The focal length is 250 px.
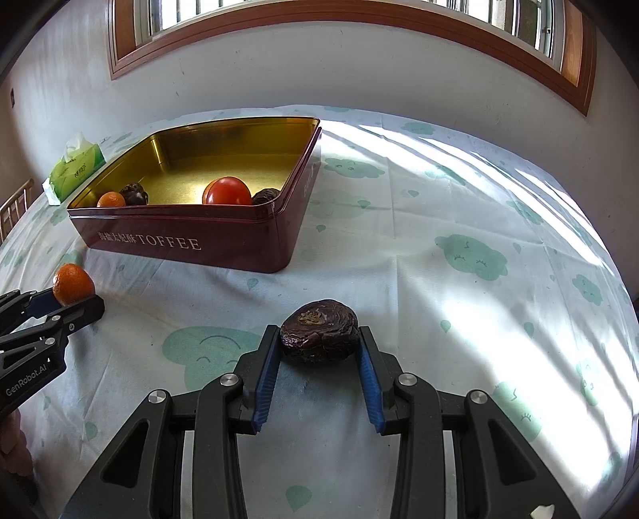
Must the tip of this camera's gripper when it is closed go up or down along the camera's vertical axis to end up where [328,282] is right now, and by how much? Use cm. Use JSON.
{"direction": "up", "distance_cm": 2.9}

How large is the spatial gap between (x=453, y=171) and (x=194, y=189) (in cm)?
31.4

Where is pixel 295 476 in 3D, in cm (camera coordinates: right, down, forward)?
(-1.0, 9.2, 8.2)

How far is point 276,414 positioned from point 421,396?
0.070 meters

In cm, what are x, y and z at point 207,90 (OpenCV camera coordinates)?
(-31.7, -51.8, 51.0)

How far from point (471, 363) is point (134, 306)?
0.721 ft

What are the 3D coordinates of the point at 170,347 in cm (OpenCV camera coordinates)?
(-8.6, 4.5, 12.0)

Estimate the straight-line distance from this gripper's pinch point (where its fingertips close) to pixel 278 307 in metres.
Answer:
0.031

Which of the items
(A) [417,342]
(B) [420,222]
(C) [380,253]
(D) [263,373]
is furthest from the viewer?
(B) [420,222]

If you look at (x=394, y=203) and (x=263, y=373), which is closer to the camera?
(x=263, y=373)

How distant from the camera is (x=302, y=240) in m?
0.176

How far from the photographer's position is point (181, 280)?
0.151 meters

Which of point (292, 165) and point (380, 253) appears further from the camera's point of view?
point (292, 165)

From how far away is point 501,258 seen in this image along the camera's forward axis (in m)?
0.169

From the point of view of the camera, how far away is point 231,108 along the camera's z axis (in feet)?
1.809

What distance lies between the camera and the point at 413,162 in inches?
10.59

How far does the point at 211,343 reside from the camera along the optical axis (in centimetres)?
12.3

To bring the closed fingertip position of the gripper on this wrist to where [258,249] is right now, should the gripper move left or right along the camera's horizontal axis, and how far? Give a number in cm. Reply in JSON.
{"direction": "left", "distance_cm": 3.6}

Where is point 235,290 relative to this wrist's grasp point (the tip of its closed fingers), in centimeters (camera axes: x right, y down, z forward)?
(-5.2, -2.5, 1.8)

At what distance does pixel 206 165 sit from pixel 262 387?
274 millimetres

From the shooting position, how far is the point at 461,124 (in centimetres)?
45.8

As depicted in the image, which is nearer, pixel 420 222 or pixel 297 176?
pixel 297 176

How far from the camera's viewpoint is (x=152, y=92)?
0.506 metres

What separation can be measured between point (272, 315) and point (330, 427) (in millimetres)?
69

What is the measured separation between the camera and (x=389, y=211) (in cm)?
20.0

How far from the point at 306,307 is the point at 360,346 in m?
0.032

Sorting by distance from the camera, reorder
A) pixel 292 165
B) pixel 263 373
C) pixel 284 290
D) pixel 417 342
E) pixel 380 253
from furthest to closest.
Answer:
pixel 292 165
pixel 380 253
pixel 284 290
pixel 417 342
pixel 263 373
